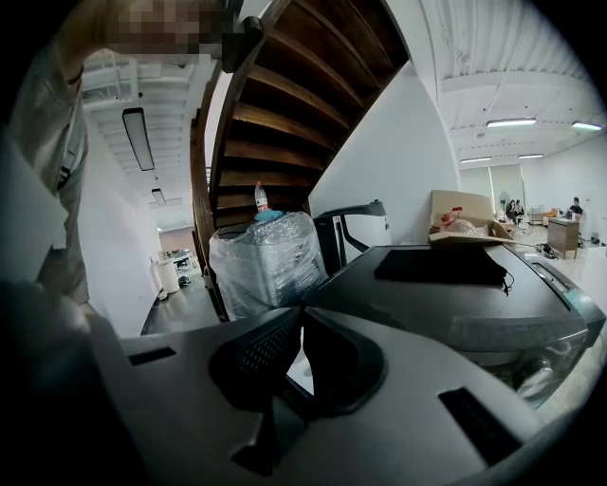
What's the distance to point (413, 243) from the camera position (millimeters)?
1121 mm
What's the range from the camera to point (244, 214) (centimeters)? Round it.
167 cm
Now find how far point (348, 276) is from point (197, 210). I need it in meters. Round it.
1.41 m
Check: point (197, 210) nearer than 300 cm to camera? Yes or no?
Yes
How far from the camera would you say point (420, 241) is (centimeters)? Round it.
119 cm
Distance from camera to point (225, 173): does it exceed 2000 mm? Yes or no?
No
